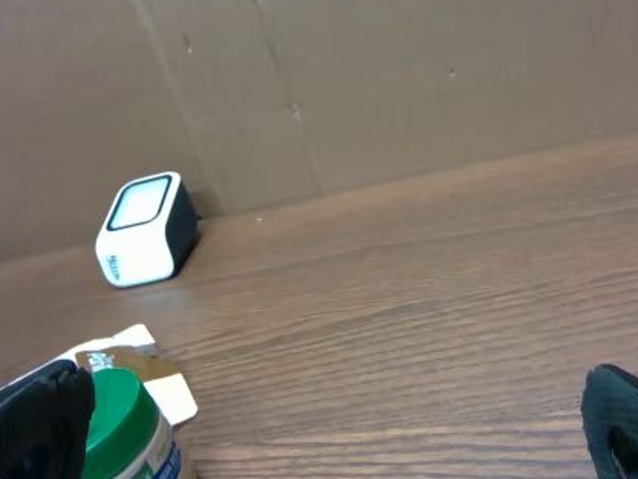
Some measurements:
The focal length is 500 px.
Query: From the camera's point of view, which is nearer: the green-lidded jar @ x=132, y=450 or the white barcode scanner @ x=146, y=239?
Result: green-lidded jar
